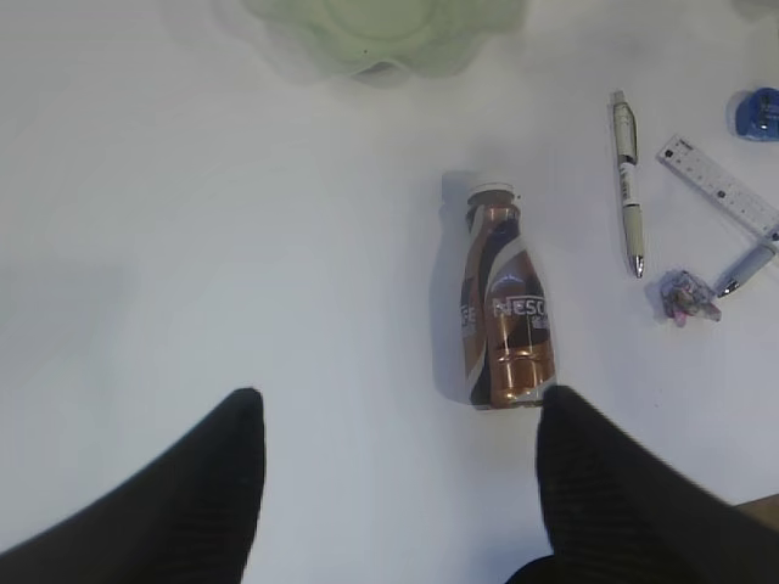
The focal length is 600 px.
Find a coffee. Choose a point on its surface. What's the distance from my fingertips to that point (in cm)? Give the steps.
Where the fingertips would meet: at (402, 429), depth ≈ 12.0 cm
Coffee: at (502, 310), depth ≈ 38.4 cm
Forward = object depth - fingertip depth = 38.4 - 12.0 = 26.4 cm
Right of the fingertips ≈ 6.9 cm
Down from the fingertips ≈ -0.7 cm
Total distance = sqrt(forward^2 + right^2 + down^2) = sqrt(26.4^2 + 6.9^2 + (-0.7)^2) = 27.3 cm
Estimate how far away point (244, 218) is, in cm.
44.1
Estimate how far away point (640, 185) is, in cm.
46.6
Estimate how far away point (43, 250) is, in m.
0.427
